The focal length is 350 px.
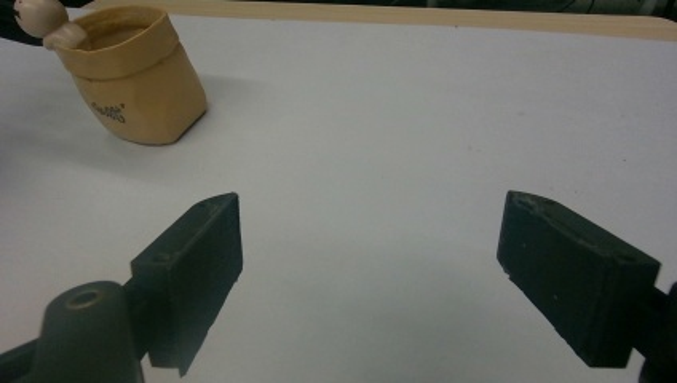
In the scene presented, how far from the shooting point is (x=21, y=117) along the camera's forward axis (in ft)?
1.031

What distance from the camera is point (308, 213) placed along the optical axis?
0.203 metres

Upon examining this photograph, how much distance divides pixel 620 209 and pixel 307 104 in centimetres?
21.0

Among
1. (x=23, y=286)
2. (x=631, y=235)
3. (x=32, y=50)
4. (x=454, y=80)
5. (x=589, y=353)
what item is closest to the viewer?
(x=589, y=353)

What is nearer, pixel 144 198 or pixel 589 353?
pixel 589 353

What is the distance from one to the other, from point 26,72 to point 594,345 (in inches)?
20.51

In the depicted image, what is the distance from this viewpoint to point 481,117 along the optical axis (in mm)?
240

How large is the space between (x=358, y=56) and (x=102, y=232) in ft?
0.792

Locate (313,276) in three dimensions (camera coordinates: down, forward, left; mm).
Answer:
(44, 176, 12)

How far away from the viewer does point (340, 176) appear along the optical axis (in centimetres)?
21.9

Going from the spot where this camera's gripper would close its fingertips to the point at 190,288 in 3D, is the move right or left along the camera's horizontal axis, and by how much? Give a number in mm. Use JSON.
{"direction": "left", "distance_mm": 39}

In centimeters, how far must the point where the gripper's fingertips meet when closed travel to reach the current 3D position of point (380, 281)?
7.0

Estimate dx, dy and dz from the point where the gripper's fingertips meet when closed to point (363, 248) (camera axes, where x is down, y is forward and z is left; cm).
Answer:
(2.4, 7.1, -0.5)

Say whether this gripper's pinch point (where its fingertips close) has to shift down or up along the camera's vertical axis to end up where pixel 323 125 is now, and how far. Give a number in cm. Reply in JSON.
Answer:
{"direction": "up", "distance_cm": 5.4}

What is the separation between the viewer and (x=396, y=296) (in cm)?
16.4

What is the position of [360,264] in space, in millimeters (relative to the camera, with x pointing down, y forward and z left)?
(38, 177, -11)

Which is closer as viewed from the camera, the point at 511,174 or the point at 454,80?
the point at 511,174

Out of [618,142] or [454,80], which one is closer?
[618,142]

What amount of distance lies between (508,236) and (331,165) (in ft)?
0.481

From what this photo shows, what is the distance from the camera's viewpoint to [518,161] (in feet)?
0.687

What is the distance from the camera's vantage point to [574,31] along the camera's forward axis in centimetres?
33.4

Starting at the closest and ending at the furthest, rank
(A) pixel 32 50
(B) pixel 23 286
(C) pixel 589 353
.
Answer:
(C) pixel 589 353 → (B) pixel 23 286 → (A) pixel 32 50

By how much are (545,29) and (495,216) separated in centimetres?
26.2

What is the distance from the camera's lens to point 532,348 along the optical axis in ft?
0.467

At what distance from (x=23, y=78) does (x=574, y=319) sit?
19.88 inches

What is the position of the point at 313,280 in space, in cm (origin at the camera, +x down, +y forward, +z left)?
(4.5, 17.5, 1.2)

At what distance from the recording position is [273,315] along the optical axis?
0.165 meters
